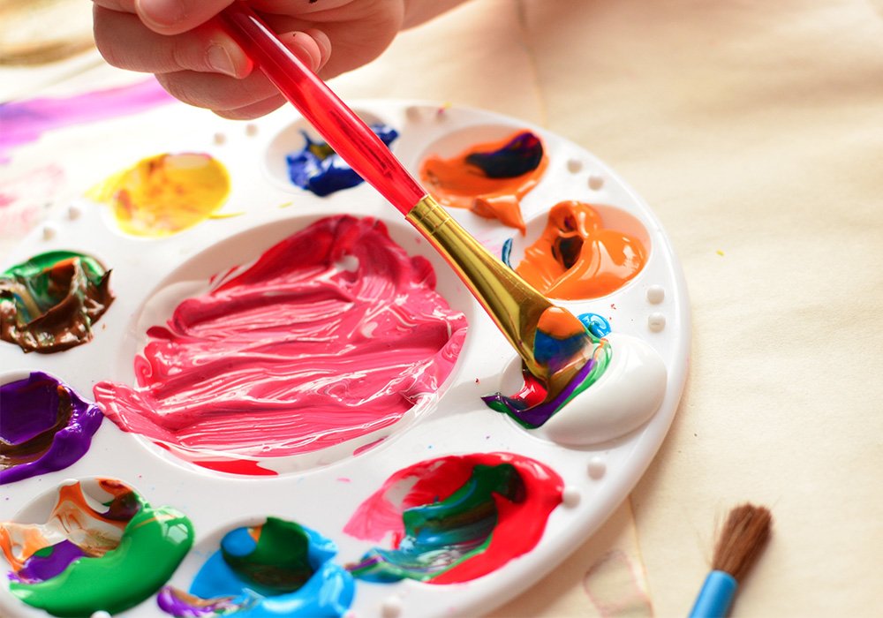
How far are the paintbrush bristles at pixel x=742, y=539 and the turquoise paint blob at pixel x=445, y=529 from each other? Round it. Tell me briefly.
Straight line: 0.05 m.
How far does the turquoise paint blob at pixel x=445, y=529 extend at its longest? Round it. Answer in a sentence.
It's 0.03 m long.
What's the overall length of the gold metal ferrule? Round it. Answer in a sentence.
I'd guess 0.04 m.
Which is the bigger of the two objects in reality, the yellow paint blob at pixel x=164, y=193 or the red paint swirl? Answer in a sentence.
The red paint swirl comes out bigger.
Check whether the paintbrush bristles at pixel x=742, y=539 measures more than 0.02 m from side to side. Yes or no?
No.
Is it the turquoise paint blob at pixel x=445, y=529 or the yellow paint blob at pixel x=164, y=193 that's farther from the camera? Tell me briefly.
Probably the yellow paint blob.
